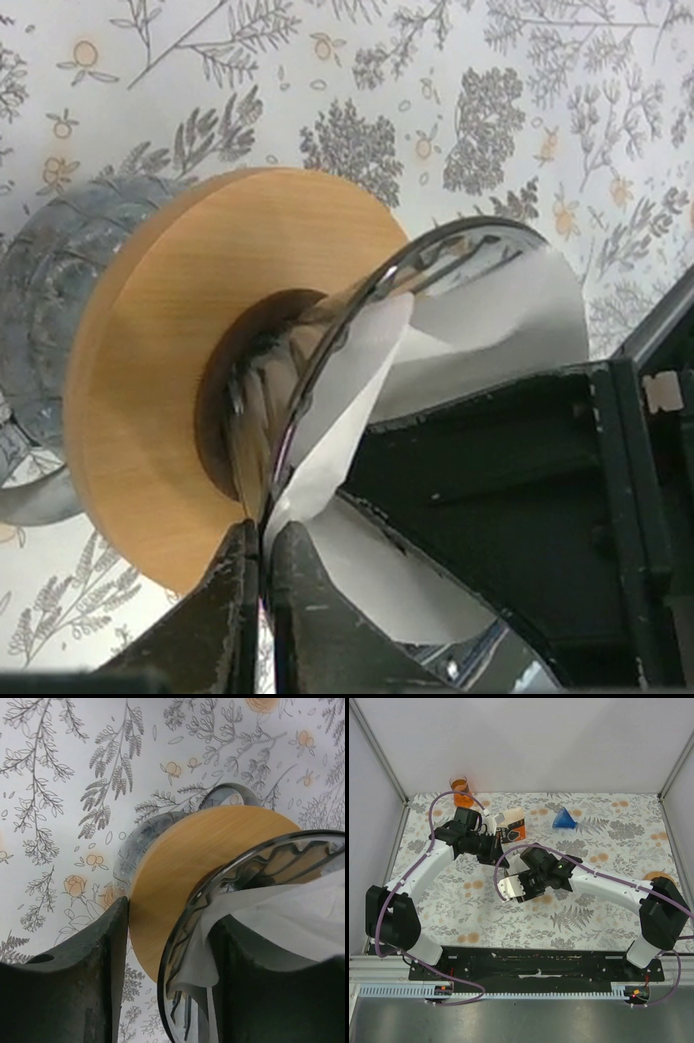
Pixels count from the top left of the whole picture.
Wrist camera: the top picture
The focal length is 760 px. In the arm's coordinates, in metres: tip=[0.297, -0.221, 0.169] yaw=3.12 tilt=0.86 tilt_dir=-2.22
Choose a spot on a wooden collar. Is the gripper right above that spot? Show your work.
Wooden collar: pixel (170, 362)
Spot straight below the gripper: (171, 494)
Gap right in the image ≈ -0.001 m
Gap up in the image ≈ 0.032 m
Image right, in the arm's axes = (cos(yaw), sin(yaw)) = (cos(3.12), sin(3.12)) = (-1.000, 0.022)
Image up, in the arm's axes = (-sin(yaw), cos(yaw)) = (-0.022, -1.000)
Move = gap right × image right + gap up × image up = -0.001 × (-1.000, 0.022) + 0.032 × (-0.022, -1.000) = (0.000, -0.032) m
Goal = tip + move = (0.297, -0.221) + (0.000, -0.032) = (0.297, -0.253) m
Length of the move = √(0.000² + (-0.032)²) = 0.032 m
Lined up (within 0.02 m)? 0.032 ≥ 0.02, so no
